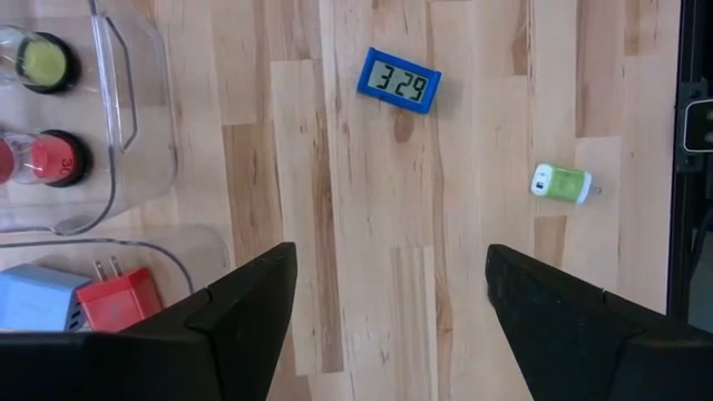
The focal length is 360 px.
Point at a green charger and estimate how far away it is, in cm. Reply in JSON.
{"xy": [562, 183], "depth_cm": 29.5}
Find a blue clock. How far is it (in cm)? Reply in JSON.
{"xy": [398, 81], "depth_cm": 29.3}
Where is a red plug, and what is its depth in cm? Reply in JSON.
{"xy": [117, 303], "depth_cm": 28.1}
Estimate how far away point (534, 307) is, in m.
0.082
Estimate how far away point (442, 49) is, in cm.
30.4
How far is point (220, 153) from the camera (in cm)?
30.3
